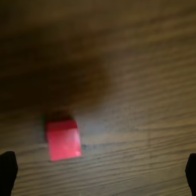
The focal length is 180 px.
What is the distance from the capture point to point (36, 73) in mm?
160

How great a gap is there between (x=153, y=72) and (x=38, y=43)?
120 millimetres

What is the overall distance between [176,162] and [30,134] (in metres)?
0.17

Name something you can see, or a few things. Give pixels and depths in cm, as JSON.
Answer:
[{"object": "pink cube", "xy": [62, 142], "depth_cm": 14.8}]

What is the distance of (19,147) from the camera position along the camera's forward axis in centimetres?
16.8

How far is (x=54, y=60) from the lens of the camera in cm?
16.3

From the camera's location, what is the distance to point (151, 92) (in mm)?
193

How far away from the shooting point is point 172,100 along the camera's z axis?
0.20m

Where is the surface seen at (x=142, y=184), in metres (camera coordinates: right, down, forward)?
(0.051, 0.099, 0.200)

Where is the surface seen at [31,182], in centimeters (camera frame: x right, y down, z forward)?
(-6.5, 8.4, 17.4)

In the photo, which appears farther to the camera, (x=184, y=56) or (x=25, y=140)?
(x=184, y=56)

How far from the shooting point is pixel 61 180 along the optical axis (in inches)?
7.02

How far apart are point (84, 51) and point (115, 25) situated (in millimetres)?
41

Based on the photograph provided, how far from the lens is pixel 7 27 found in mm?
150

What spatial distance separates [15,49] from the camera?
0.505ft

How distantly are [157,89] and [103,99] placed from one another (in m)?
0.06

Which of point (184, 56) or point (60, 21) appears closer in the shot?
point (60, 21)
